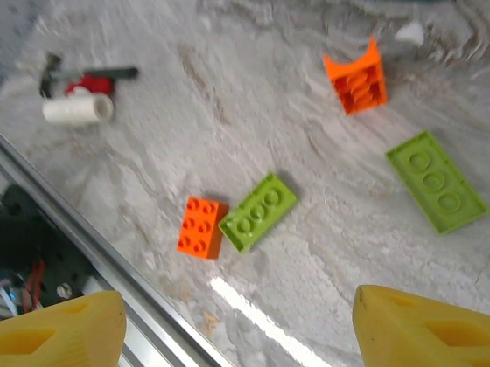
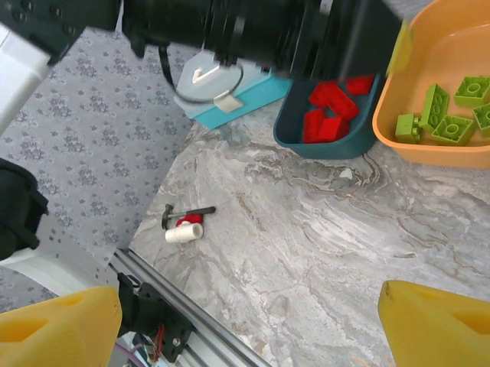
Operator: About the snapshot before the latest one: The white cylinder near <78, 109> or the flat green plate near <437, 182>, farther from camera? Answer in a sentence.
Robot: The white cylinder, it's more distant.
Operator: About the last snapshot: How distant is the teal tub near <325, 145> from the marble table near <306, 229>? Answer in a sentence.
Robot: They're about 13.1 cm apart.
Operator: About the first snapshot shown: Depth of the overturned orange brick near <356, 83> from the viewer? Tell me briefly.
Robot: About 22.7 cm from the camera.
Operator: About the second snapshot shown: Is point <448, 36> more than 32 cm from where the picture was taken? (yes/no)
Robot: yes
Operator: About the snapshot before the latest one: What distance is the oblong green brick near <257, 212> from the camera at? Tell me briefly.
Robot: 27.6 cm, roughly.
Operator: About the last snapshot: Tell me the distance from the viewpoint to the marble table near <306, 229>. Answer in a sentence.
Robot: The depth is 45.7 cm.
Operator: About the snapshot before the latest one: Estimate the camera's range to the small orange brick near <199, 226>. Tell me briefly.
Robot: Roughly 28.2 cm from the viewpoint.
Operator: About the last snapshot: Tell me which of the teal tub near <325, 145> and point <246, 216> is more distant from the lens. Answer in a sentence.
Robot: Point <246, 216> sits farther back.
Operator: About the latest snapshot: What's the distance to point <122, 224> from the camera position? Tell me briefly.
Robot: Roughly 82.2 cm from the viewpoint.
